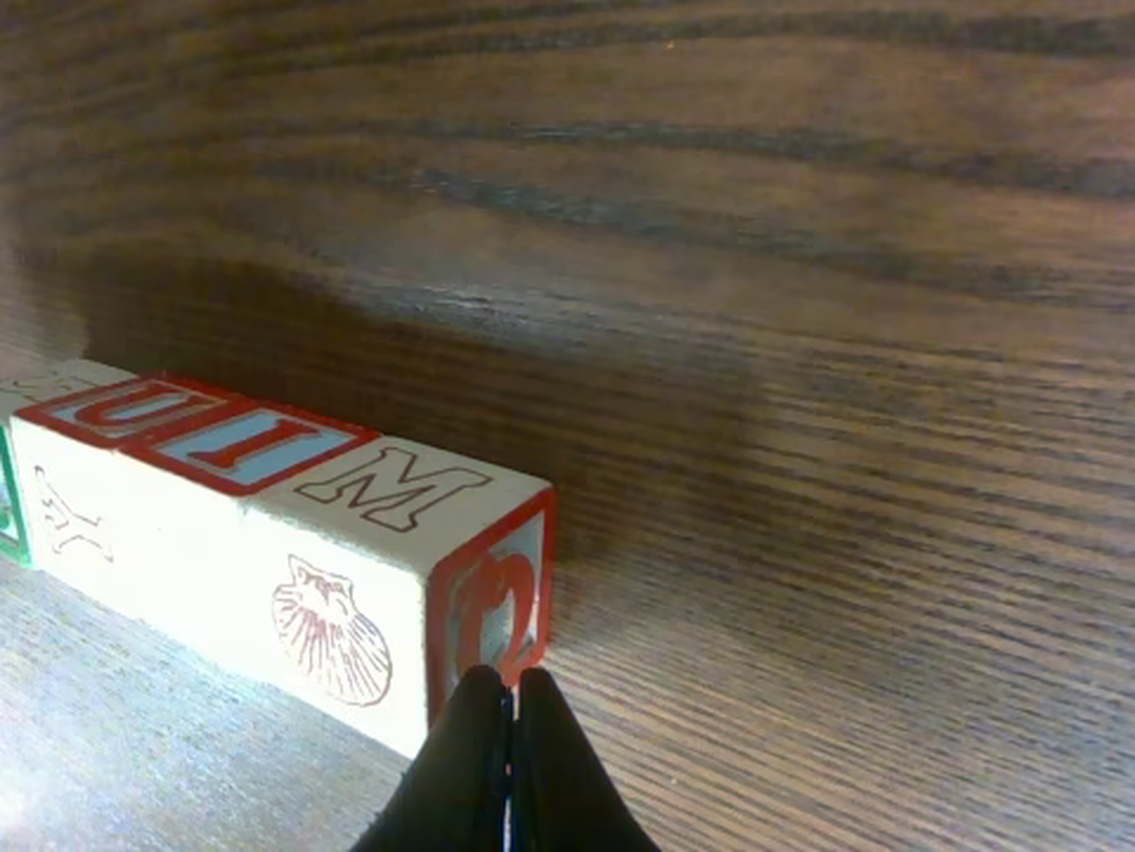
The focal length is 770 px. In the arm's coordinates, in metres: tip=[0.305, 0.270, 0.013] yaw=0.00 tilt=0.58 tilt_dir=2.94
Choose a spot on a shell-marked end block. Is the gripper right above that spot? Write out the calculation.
Shell-marked end block: pixel (348, 625)
Spot straight below the gripper: (587, 618)
Error right in the picture: about -0.018 m
Error up in the picture: about 0.009 m
Picture right, in the arm's axes = (cos(yaw), sin(yaw)) = (cos(0.00), sin(0.00)) = (1.000, 0.000)
Picture up, in the arm's axes = (-sin(yaw), cos(yaw)) = (0.000, 1.000)
Move = error right * picture right + error up * picture up = -0.018 * (1.000, 0.000) + 0.009 * (0.000, 1.000) = (-0.018, 0.009) m
Goal = tip + move = (0.305, 0.270) + (-0.018, 0.009) = (0.287, 0.279) m
Length of the move = sqrt((-0.018)^2 + 0.009^2) = 0.02012 m
Lined up (within 0.02 m)? 0.02012 >= 0.02, so no
